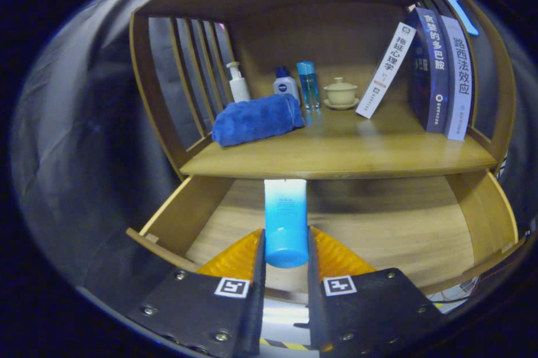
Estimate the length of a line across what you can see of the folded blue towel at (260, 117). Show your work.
True span ≈ 16.3 cm
Opposite edges: (212, 129), (299, 109)
Span in pixels = √((299 − 212)² + (129 − 109)²) = 89 px
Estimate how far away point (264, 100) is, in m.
0.362
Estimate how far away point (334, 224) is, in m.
0.274
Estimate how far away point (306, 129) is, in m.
0.350
